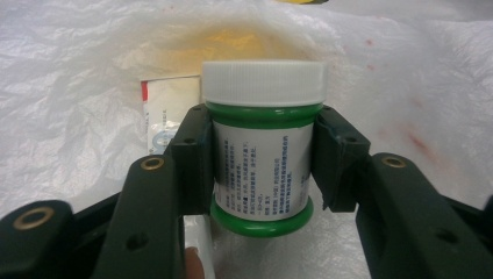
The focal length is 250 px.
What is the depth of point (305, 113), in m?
0.08
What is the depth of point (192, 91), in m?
0.14
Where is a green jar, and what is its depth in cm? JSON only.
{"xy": [264, 95], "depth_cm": 7.8}
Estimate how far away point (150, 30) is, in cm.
16.9
